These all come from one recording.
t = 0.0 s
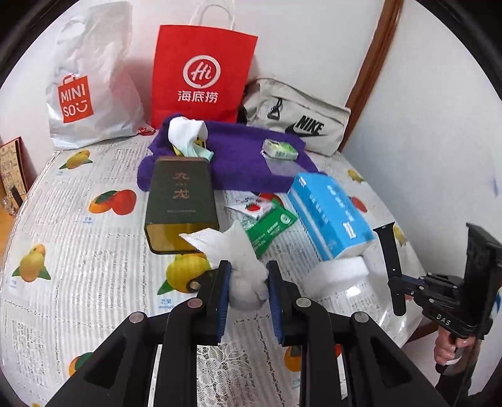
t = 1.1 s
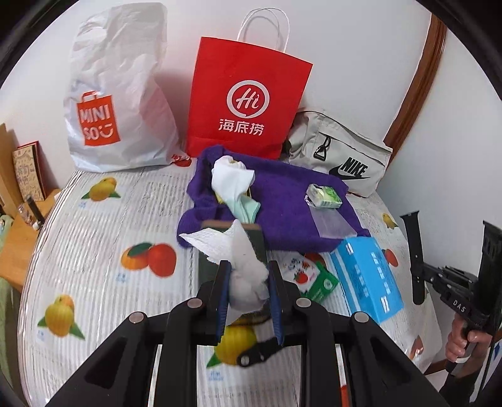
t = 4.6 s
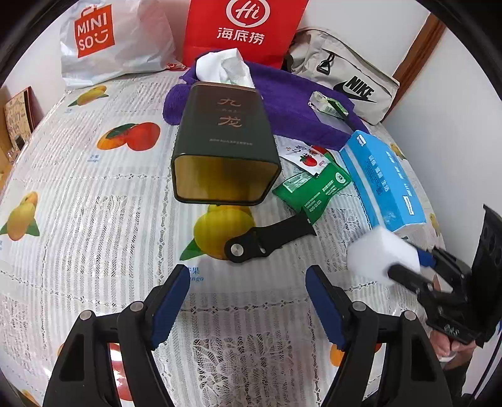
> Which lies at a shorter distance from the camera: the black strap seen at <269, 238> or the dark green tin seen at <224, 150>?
dark green tin
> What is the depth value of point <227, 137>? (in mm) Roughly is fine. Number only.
130
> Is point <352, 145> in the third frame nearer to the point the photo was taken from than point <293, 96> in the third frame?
Yep
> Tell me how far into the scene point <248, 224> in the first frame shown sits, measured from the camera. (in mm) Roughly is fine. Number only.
283
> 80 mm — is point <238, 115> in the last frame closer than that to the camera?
Nope
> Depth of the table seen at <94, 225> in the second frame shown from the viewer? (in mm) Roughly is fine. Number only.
241
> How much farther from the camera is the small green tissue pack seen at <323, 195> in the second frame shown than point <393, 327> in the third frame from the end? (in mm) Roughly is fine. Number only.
181
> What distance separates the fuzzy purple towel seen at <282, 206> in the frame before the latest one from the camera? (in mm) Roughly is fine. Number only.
378
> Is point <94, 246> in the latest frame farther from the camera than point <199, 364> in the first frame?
Nope
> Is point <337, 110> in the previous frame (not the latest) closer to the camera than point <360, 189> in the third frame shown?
Nope
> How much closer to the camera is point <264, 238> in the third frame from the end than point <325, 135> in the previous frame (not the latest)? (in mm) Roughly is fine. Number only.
141
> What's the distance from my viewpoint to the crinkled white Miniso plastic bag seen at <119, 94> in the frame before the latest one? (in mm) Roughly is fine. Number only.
195
